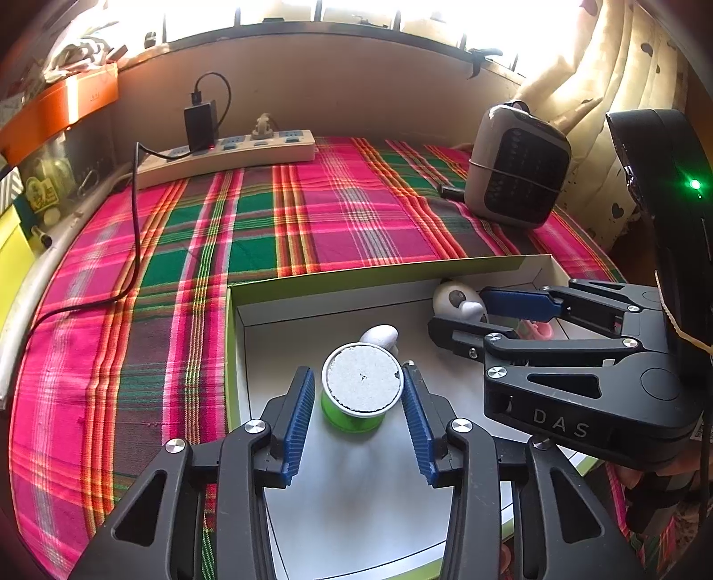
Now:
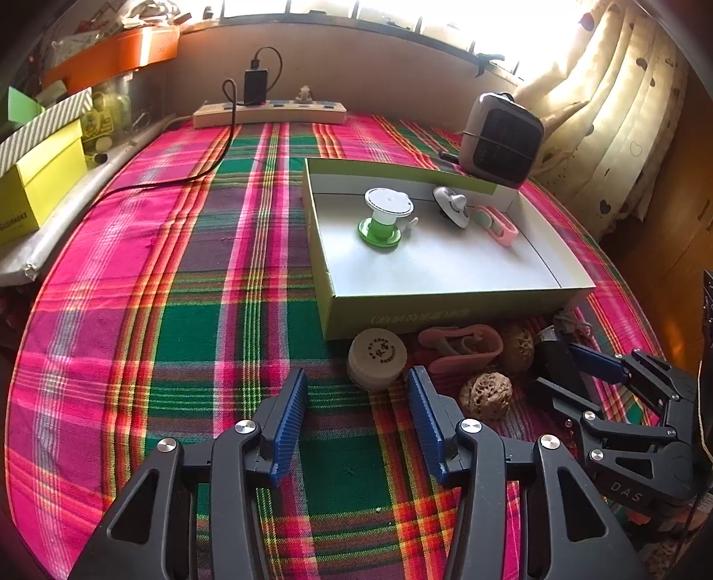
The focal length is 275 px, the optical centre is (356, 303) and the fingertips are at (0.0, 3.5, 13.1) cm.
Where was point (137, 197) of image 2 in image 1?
[65, 326]
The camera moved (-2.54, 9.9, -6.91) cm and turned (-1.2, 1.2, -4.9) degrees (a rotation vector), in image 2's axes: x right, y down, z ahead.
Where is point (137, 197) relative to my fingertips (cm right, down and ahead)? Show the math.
Same point in image 1: (65, 326)
Lens distortion: too large to triangulate
Depth by eye: about 18.9 cm
Right of the camera: about -21.3 cm
Down from the camera: about -10.3 cm
From the fingertips = (right, down, depth) - fingertips = (-21.3, -10.3, 18.9) - (0.0, 3.5, 13.1) = (-21.3, -13.8, 5.8) cm
If I closed now, would that point be between the fingertips? no
